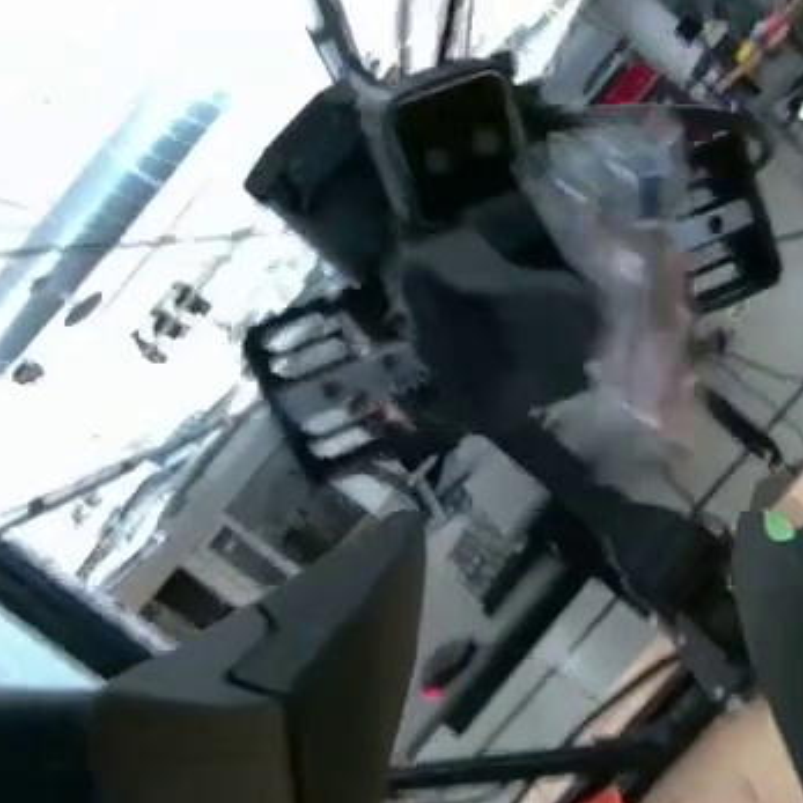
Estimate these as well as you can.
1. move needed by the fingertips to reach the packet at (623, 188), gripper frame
Right 1.3 cm, up 4.5 cm, forward 6.8 cm.
